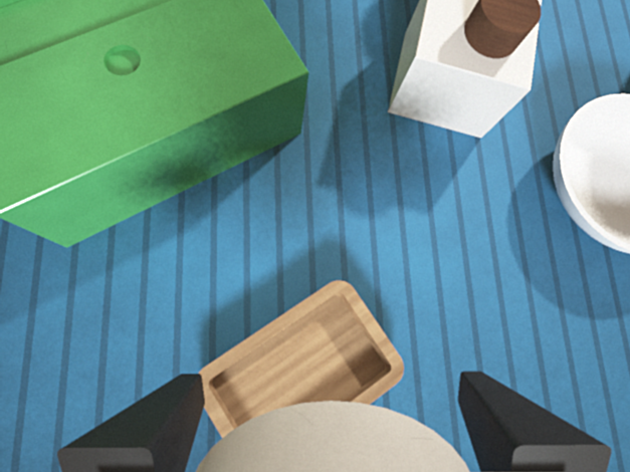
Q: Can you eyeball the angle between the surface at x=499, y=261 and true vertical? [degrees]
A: 90
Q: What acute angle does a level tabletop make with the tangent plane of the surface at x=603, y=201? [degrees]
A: 0
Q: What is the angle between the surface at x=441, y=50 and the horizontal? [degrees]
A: 0
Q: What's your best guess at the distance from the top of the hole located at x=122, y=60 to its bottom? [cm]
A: 0.3
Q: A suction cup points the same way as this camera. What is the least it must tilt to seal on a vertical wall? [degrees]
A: 75
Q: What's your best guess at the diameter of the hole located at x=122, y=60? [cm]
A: 1.5
